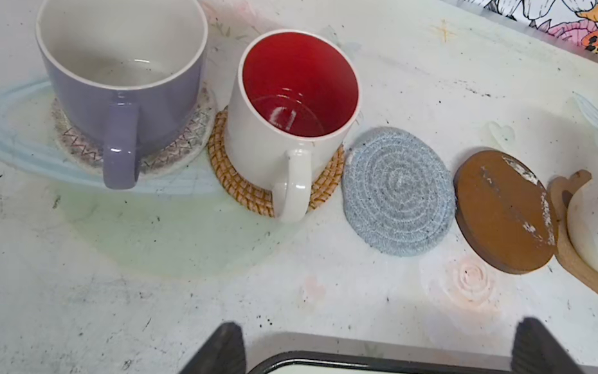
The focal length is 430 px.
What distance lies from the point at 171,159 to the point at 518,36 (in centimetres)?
44.8

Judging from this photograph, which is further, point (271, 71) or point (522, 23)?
point (522, 23)

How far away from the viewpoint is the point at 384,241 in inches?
13.63

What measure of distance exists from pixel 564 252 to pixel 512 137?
4.71 inches

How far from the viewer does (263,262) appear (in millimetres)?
328

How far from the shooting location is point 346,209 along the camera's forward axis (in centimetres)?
35.3

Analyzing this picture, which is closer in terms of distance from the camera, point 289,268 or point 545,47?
point 289,268

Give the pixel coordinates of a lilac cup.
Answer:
[121, 64]

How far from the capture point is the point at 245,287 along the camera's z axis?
1.046 feet

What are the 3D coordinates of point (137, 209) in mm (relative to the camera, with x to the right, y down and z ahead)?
(-103, 10, 322)

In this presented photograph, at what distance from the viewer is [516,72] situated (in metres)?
0.481

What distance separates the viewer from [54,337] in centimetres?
28.8

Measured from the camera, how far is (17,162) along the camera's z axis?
1.041ft

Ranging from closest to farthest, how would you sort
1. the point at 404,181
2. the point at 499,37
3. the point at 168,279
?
the point at 168,279, the point at 404,181, the point at 499,37

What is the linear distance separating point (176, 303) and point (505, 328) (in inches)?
9.75

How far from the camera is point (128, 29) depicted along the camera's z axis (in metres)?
0.319

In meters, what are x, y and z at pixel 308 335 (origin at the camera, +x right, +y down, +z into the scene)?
(0.010, 0.089, 0.315)

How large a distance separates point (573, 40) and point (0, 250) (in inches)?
26.60
